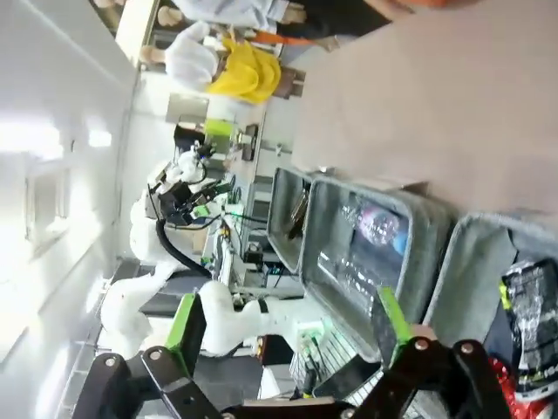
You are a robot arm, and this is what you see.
**Question:** Give an estimate of the distance between point column 363, row 78 and point column 57, row 294. [centimetres] Digits only.
**Answer:** 337.3

**Question:** Say the depth of point column 234, row 375. [centimetres] Digits only.
**Answer:** 276.2

**Question:** Between point column 234, row 375 and point column 416, row 101, how far is it in centimetres? Digits only.
**Answer:** 294.7

**Question:** Report the depth value at point column 247, row 56. [centimetres] Digits only.
**Answer:** 213.6

